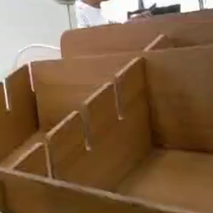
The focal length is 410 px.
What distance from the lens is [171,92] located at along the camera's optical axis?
22.5 centimetres

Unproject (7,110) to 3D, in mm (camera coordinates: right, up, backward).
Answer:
(-70, -3, -285)

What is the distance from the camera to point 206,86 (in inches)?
8.42

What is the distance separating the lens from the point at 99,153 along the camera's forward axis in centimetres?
20.8

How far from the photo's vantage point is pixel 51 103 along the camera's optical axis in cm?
28.9

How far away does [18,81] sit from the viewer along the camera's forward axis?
29.1 cm

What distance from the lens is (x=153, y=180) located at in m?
0.215

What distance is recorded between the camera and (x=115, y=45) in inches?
10.99

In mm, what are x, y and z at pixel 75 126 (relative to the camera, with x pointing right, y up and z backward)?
(-15, -9, -196)

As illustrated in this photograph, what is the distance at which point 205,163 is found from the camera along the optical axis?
216 mm

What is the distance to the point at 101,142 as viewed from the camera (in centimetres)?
20.9
